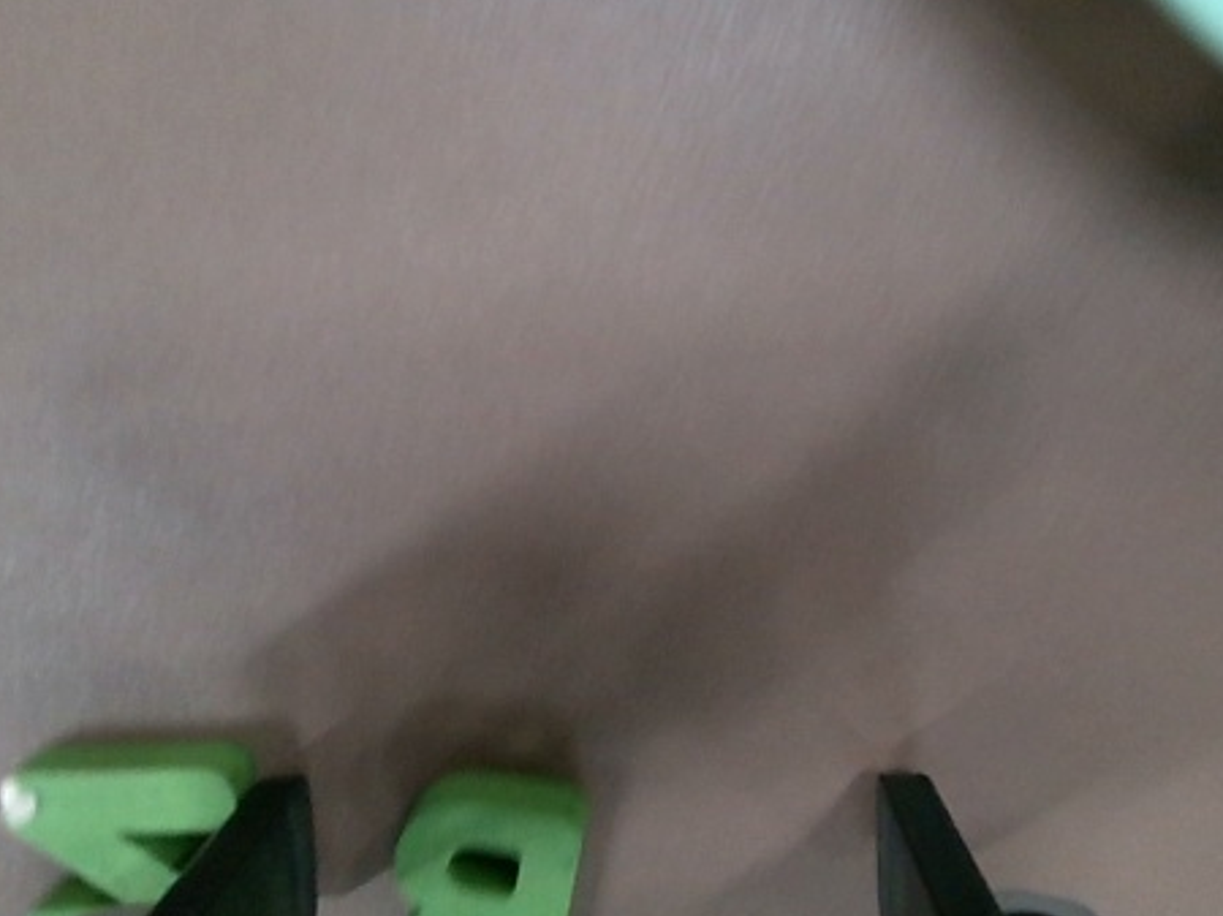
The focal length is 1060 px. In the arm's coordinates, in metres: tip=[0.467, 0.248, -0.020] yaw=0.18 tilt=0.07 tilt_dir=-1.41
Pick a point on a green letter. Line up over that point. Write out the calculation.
Green letter: at (485, 862)
Going straight down, the gripper lands at: (594, 803)
Error right in the picture ≈ -0.014 m
Error up in the picture ≈ 0.001 m
Picture right, in the arm's axes = (cos(yaw), sin(yaw)) = (cos(0.18), sin(0.18)) = (0.984, 0.179)
Picture up, in the arm's axes = (-sin(yaw), cos(yaw)) = (-0.179, 0.984)
Move = error right · picture right + error up · picture up = -0.014 · (0.984, 0.179) + 0.001 · (-0.179, 0.984) = (-0.014, -0.002) m
Target = tip + move = (0.467, 0.248) + (-0.014, -0.002) = (0.453, 0.246) m
Distance to move = √((-0.014)² + (-0.002)²) = 0.014 m
Lined up before moving (within 0.02 m)? 0.014 < 0.02, so yes
